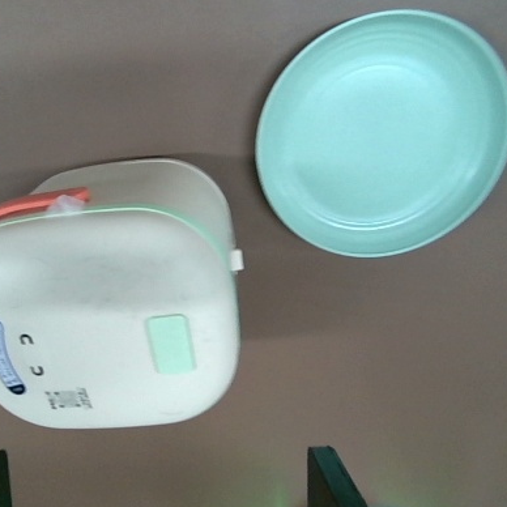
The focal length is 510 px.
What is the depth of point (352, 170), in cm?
43.3
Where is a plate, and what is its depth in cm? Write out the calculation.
Position in the image: (384, 132)
Edge pixels: (385, 12), (385, 255)
Span in pixels = 255 - 12 = 243 px
Physical span ~ 19.7 cm
Depth = focal length * physical span / span in pixels = 510 * 19.7 / 243 = 41.3 cm
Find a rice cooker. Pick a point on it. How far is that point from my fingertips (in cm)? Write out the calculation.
Where the fingertips would meet: pixel (163, 443), depth ~ 15.5 cm
Rice cooker: pixel (99, 303), depth ~ 31.0 cm
Ahead = object depth - fingertip depth = 31.0 - 15.5 = 15.5 cm
Right of the fingertips ~ -4.9 cm
Down from the fingertips ~ -3.3 cm
Distance = sqrt(ahead**2 + right**2 + down**2) = sqrt(15.5**2 + (-4.9)**2 + (-3.3)**2) = 16.6 cm
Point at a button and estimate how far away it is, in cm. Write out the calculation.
Position in the image: (174, 344)
Edge pixels: (150, 348), (190, 341)
Span in pixels = sqrt((190 - 150)**2 + (348 - 341)**2) = 41 px
Physical span ~ 2.6 cm
Depth = focal length * physical span / span in pixels = 510 * 2.6 / 41 = 32.3 cm
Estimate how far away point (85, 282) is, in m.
0.305
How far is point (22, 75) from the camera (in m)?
0.427
